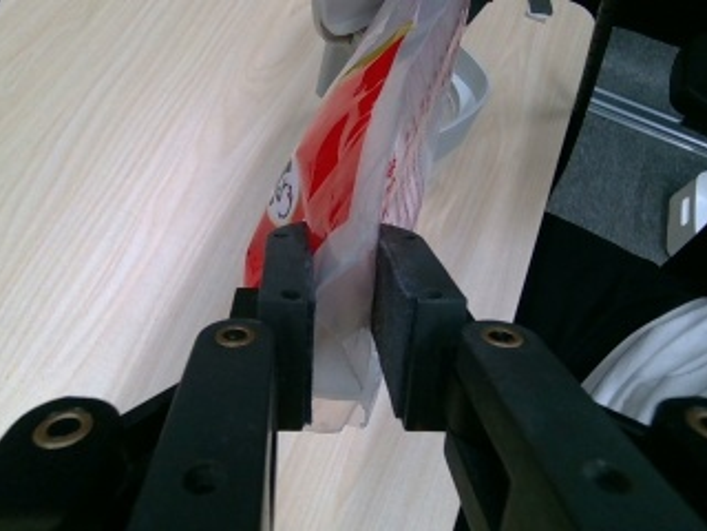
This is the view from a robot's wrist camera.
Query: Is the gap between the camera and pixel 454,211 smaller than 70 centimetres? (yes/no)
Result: Yes
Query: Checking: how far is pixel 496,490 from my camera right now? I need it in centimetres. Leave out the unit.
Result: 7.1
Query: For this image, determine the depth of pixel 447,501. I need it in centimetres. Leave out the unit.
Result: 29.6
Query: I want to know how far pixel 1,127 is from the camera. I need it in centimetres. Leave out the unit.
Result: 34.3
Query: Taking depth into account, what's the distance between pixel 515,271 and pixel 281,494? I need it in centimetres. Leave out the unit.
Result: 22.4
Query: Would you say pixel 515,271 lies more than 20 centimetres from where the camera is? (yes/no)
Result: Yes
